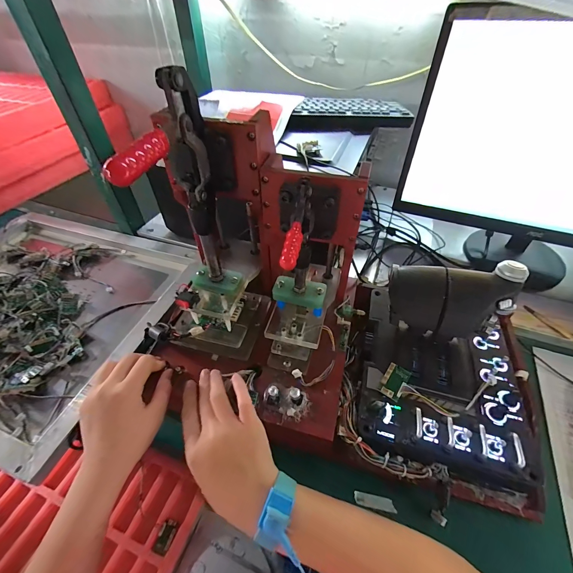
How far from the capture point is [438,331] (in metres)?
0.36

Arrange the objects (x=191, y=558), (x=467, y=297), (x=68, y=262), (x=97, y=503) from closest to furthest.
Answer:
1. (x=97, y=503)
2. (x=467, y=297)
3. (x=191, y=558)
4. (x=68, y=262)

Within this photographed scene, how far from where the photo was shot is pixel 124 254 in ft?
2.00

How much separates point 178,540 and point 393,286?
54.3 centimetres

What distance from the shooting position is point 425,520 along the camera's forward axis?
31.4 centimetres

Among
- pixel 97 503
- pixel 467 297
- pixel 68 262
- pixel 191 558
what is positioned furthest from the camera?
pixel 68 262

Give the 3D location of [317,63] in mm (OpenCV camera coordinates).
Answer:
(73, -520, 668)

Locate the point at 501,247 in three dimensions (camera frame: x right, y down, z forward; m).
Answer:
(0.435, -0.079, 0.580)

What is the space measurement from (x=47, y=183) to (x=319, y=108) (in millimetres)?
790

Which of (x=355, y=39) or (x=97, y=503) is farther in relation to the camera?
(x=355, y=39)

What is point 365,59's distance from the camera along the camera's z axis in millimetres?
632

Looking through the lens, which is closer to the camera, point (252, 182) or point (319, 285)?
point (252, 182)

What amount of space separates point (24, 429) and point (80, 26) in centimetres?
96.1

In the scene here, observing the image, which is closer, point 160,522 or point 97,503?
point 97,503

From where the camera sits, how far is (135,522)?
1.594ft

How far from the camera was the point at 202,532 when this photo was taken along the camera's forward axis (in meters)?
0.51

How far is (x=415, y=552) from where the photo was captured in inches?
9.78

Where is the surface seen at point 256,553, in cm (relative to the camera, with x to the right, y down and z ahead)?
(-5.2, 46.1, 49.5)

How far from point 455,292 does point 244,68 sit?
2.472 ft

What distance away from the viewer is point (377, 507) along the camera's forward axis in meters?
0.33

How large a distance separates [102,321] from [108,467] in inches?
11.28

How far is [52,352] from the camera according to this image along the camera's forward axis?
1.441 feet

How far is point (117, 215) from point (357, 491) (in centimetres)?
63.6
